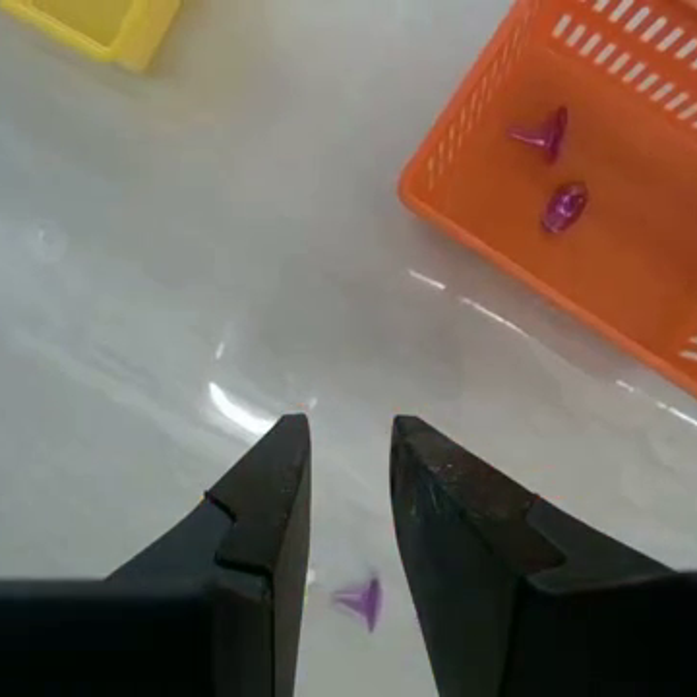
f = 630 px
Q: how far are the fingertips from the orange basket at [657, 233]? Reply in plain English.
The gap between the jaw tips and the orange basket at [657, 233] is about 0.226 m.
